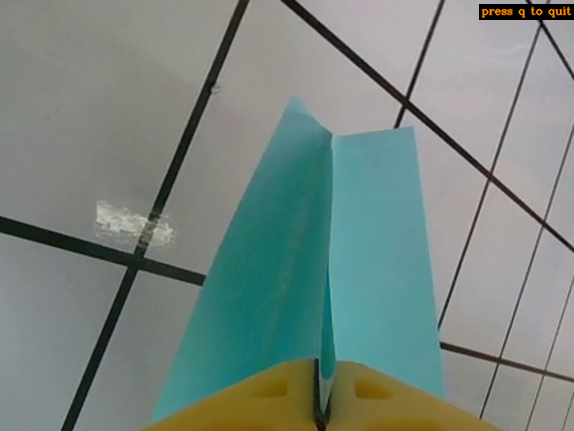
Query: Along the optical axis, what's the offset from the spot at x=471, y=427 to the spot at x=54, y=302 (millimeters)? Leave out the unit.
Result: 94
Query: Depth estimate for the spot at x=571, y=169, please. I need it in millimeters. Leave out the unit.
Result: 414
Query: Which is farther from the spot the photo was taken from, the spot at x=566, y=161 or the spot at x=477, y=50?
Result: spot at x=566, y=161
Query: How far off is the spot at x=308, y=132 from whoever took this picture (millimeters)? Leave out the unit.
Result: 215
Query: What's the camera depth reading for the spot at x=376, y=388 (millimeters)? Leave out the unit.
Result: 82
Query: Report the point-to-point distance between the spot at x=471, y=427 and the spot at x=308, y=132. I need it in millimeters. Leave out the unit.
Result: 157
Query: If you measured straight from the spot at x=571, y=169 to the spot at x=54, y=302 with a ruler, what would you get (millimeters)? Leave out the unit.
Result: 378
